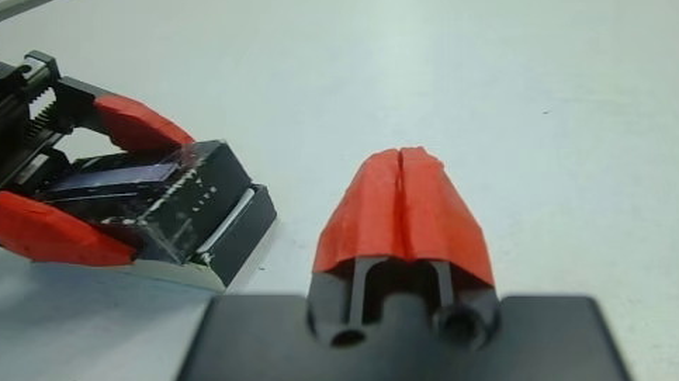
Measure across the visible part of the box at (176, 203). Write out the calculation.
Actual size: about 8.1 cm
Opposite edges: (110, 156), (248, 255)
Apparent size = sqrt((248 - 110)^2 + (255 - 156)^2) = 170 px
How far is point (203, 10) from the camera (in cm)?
56.3
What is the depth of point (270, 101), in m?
0.319
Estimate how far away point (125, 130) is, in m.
0.194
